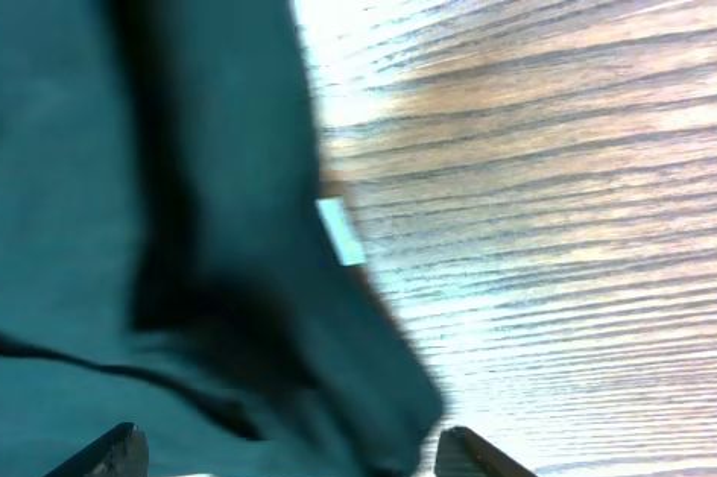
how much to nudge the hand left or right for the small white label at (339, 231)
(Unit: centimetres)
right by 1.7 cm

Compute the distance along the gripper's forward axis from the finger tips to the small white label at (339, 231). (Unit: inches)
3.5 in

